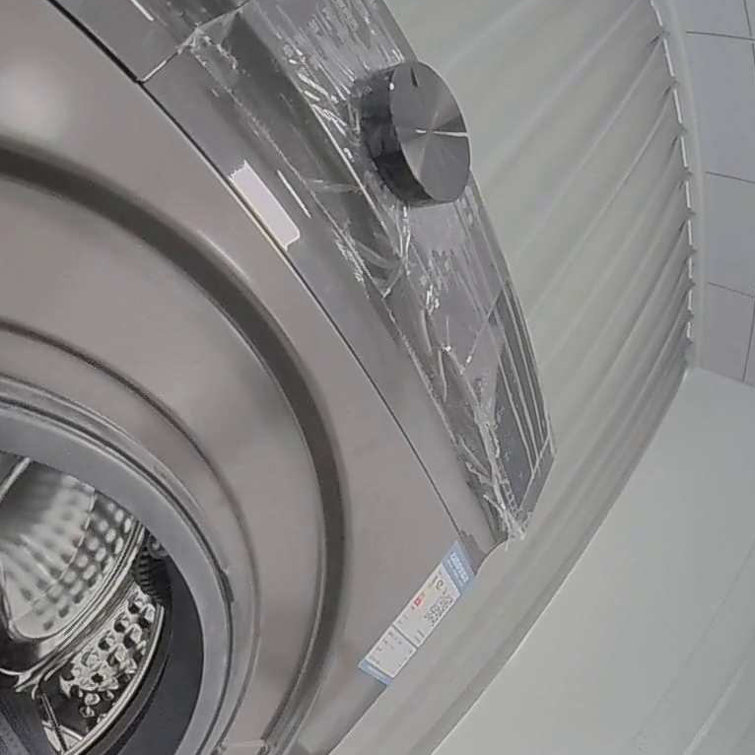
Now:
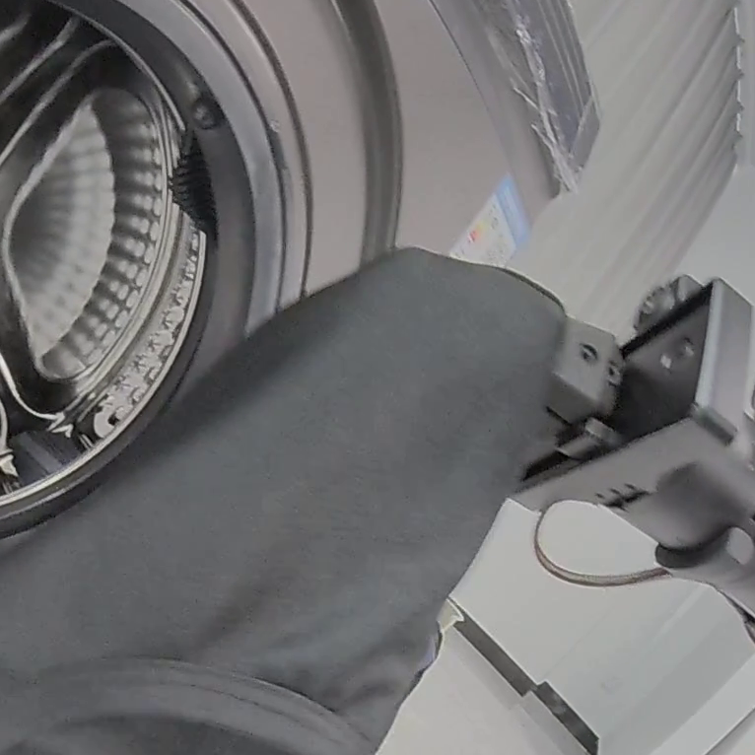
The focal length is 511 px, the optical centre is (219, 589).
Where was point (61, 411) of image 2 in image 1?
[28, 669]
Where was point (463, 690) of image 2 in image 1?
out of view
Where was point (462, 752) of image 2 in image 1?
out of view
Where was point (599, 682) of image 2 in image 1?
out of view
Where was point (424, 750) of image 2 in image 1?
out of view
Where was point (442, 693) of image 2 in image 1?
out of view
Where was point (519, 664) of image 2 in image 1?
out of view
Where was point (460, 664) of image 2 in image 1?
out of view
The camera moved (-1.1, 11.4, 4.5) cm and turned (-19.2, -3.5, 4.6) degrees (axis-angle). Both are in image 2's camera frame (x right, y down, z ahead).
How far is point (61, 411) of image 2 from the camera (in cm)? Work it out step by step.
Same point in image 1: (28, 669)
Lens distortion: too large to triangulate
Depth ≈ 54.7 cm
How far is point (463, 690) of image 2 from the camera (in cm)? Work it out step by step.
Same point in image 1: out of view, so can't triangulate
Depth ≈ 174.9 cm
